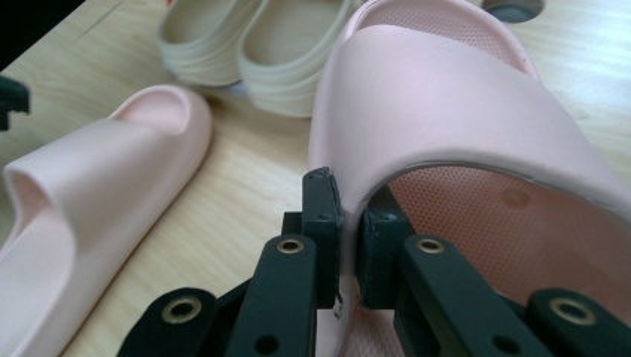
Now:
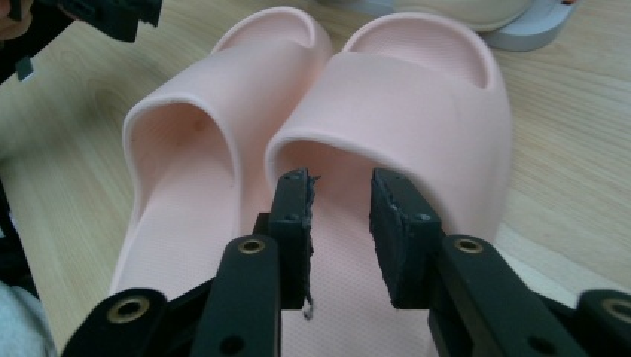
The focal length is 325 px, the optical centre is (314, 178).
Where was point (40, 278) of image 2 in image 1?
out of view
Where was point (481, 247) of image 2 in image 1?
on the gripper
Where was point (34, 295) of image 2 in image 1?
out of view
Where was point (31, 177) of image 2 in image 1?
out of view
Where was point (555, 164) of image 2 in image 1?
hidden
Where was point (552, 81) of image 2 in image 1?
hidden
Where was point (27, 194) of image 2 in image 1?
out of view
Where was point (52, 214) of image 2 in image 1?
out of view
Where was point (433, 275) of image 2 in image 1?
on the gripper
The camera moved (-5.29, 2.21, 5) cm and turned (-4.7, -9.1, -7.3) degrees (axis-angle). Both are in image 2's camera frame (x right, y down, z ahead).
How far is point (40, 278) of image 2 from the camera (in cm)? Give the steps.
In image 1: out of view, so can't triangulate
Depth by eye ≈ 24.3 cm
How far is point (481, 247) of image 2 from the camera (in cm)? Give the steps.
In image 1: it moves with the camera, so can't triangulate
Depth by eye ≈ 7.1 cm
